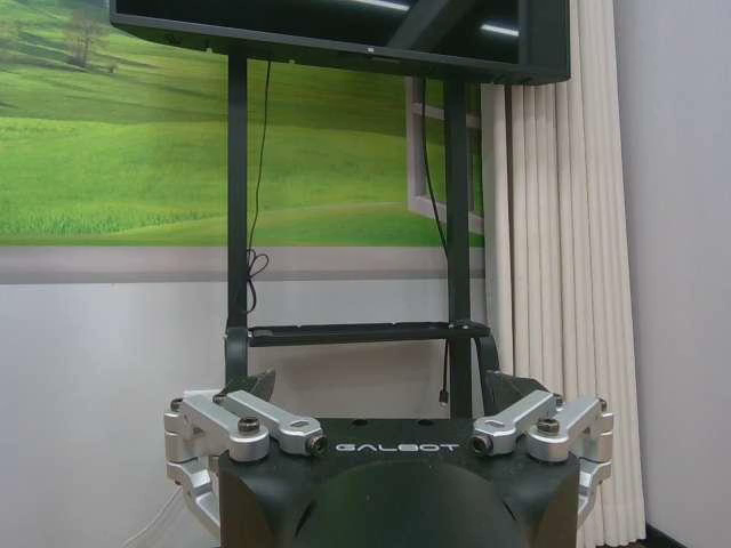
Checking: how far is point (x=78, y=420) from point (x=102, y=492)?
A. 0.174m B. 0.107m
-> A
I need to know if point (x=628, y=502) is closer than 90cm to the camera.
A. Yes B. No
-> B
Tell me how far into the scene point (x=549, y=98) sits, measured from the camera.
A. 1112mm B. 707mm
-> A
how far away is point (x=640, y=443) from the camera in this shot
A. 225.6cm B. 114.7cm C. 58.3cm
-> B
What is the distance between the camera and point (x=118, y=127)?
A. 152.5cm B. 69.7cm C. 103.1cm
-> C
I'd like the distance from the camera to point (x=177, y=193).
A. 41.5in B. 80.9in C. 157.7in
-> A
